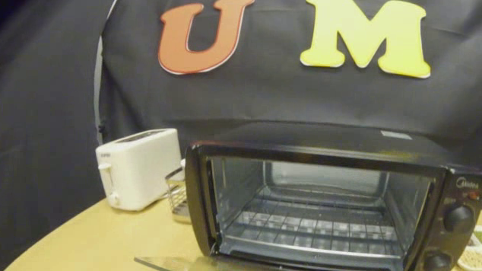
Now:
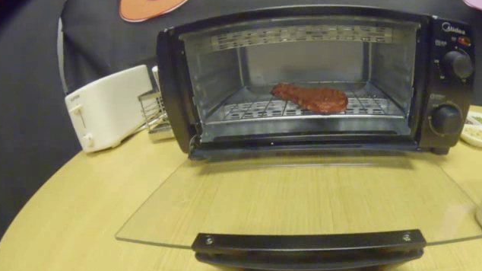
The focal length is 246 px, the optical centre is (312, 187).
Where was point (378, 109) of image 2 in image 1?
[381, 239]
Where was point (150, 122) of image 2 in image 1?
[174, 193]
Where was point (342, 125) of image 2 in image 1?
[344, 261]
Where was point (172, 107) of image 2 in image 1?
[197, 220]
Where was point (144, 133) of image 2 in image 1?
[168, 205]
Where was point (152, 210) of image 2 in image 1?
out of view
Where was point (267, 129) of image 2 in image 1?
[279, 253]
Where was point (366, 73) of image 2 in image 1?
[381, 188]
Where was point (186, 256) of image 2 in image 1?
out of view
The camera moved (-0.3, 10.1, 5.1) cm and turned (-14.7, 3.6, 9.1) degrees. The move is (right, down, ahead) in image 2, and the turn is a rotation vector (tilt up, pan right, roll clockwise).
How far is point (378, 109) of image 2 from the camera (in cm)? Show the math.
In image 1: (381, 239)
Lens distortion: too large to triangulate
Depth by eye ~ 27.4 cm
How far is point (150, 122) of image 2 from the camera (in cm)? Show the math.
In image 1: (174, 193)
Lens distortion: too large to triangulate
Depth by eye ~ 41.5 cm
